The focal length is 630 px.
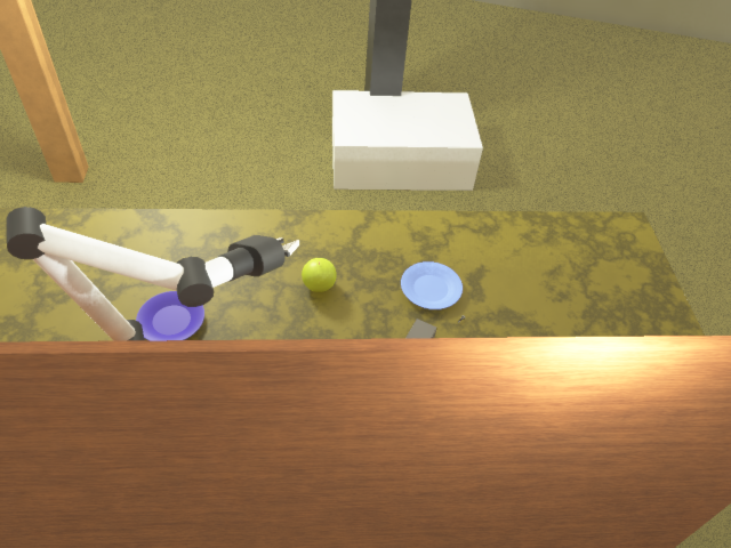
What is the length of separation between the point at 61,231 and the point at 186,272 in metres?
0.206

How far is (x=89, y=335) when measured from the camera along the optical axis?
56.57 inches

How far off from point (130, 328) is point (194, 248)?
1.363 feet

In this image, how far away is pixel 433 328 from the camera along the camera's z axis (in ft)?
4.798

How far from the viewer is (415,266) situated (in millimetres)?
1609

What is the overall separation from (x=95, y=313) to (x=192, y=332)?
0.297 metres

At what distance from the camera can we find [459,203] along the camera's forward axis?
287.7 cm

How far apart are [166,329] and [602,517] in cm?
110.6

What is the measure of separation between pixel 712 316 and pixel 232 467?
2.111m

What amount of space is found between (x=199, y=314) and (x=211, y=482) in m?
0.405

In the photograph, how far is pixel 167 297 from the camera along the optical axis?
1504mm

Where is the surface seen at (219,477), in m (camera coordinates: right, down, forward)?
(-0.279, 0.391, 1.216)

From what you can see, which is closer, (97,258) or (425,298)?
(97,258)

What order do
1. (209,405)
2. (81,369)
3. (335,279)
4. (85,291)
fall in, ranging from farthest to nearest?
(335,279) > (85,291) > (209,405) > (81,369)

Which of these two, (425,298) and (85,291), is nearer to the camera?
(85,291)

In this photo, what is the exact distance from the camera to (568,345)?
0.941 m

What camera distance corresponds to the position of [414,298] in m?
1.543

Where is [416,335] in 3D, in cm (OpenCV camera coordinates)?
(11.6, 14.0, 144.7)

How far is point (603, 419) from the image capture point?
111.3cm

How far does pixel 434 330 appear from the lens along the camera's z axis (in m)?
1.458

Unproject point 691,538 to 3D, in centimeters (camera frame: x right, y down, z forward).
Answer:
(99.4, 80.6, 193.2)

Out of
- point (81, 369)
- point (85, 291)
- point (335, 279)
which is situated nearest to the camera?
point (81, 369)
